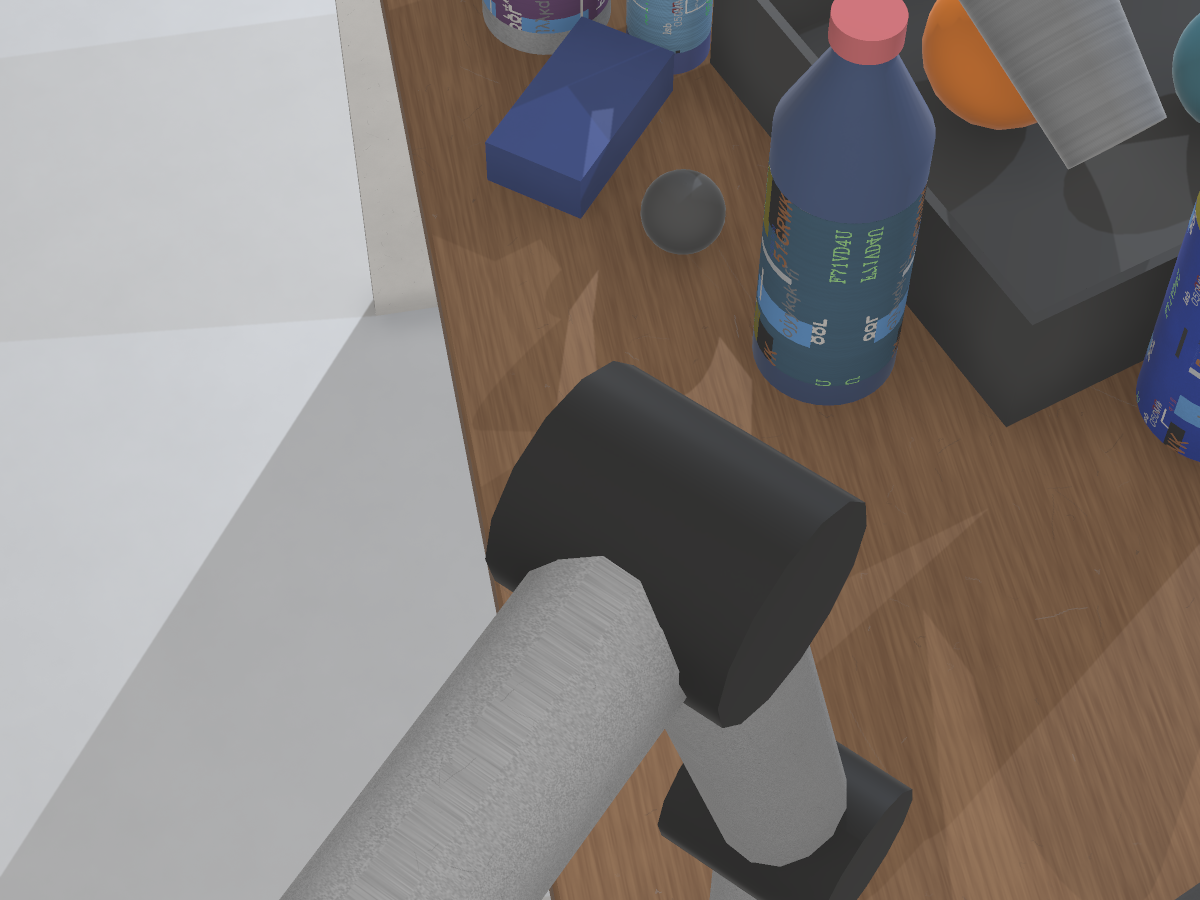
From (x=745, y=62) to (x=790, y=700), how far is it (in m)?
0.618

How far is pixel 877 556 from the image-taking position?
992 millimetres

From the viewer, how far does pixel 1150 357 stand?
3.304 feet

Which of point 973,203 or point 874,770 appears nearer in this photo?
point 874,770

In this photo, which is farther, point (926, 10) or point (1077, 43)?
point (926, 10)

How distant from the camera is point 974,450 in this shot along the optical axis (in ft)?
3.361

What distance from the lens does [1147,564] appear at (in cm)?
99.0

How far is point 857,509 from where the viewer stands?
47.9 centimetres

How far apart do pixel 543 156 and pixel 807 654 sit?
1.839ft

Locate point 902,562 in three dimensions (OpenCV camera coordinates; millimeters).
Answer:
(131, 49, 991)

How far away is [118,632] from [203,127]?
0.567 meters

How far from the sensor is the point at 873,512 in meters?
1.005

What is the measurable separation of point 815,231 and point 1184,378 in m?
0.177

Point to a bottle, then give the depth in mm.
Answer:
(842, 211), 928 mm

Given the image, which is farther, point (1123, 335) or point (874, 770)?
point (1123, 335)

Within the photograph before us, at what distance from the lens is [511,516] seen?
18.74 inches

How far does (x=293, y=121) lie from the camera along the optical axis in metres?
2.230

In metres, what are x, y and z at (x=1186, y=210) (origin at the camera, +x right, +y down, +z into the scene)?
(0.283, -0.115, 1.101)
